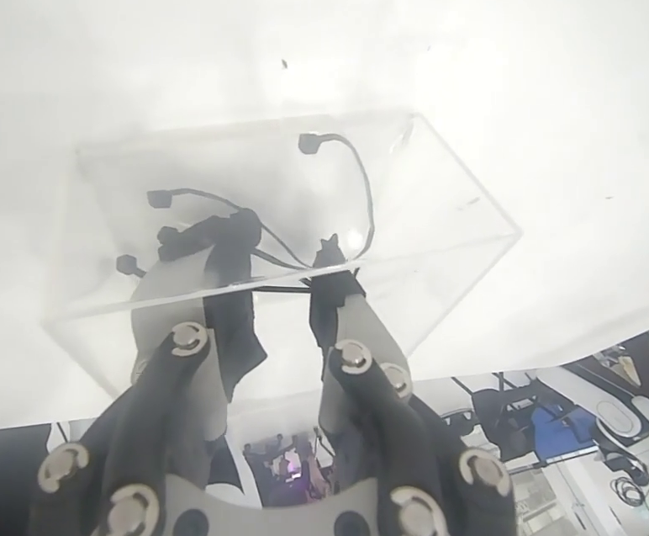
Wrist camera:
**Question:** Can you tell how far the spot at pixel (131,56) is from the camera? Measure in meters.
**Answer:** Approx. 0.067 meters

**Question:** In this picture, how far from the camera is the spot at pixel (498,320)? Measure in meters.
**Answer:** Approx. 0.305 meters

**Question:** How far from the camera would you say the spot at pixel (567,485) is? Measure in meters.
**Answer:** Approx. 5.455 meters

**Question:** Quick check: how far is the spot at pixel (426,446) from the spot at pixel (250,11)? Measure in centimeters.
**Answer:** Approx. 9.0 centimeters

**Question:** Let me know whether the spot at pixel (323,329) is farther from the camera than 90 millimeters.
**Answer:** Yes

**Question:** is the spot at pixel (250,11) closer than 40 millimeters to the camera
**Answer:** No

